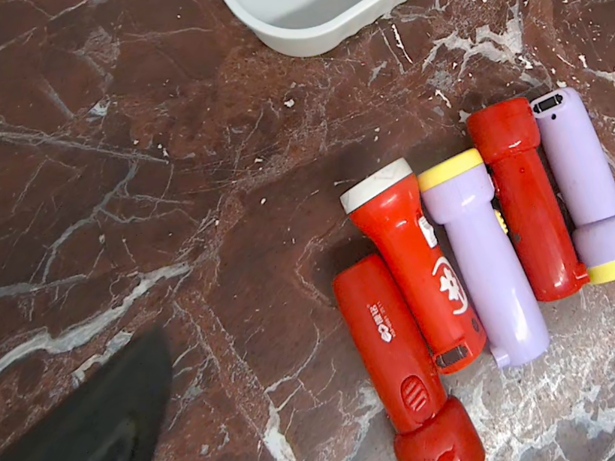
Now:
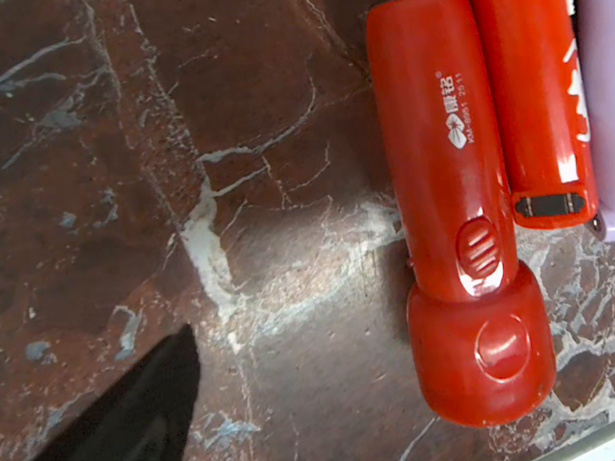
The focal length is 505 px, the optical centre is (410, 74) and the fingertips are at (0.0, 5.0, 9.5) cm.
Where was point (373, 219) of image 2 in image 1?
[368, 397]
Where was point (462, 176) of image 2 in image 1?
[394, 357]
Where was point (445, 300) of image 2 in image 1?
[407, 431]
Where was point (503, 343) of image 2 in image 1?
[441, 445]
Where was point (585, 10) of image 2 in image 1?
[448, 236]
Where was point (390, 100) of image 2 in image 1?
[353, 325]
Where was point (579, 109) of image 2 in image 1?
[451, 296]
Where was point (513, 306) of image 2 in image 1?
[443, 422]
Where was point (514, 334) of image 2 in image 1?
[446, 438]
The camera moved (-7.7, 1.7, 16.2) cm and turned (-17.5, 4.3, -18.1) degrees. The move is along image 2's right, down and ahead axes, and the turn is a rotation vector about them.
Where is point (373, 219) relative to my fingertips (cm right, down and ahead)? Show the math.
Same point in image 1: (368, 397)
Lens distortion: small, but non-square pixels can throw off triangulation
Depth by eye ≈ 18.1 cm
Right of the camera ≈ -1.3 cm
Down from the camera ≈ 4.9 cm
Offset = (right, down, depth) − fingertips = (-1.3, 4.9, 18.1) − (0.0, 5.0, 9.5) = (-1.3, -0.1, 8.6) cm
Is that point where the fingertips would close? no
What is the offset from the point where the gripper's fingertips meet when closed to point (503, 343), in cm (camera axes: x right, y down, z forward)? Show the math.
Same point in image 1: (441, 445)
Lens distortion: small
Corrected for the turn = (441, 445) rotated by (17.5, -4.3, 18.1) degrees = (324, 237)
Disparity in x = 324 − 503 = -179 px
Pixels from centre = 324 − 410 = -86 px
Depth = (focal length × move right − pixels from centre × move ahead) / disparity = (505 × (-7.7) − (-86) × 16.2) / (-179) = (-3888.5 − (-1393.2)) / (-179) = -2495.3 / (-179) = 13.9 cm
Right of the camera ≈ 2.6 cm
Down from the camera ≈ 7.0 cm
Offset = (right, down, depth) − fingertips = (2.6, 7.0, 13.9) − (0.0, 5.0, 9.5) = (2.6, 2.0, 4.4) cm
Is that point where the fingertips would close? no
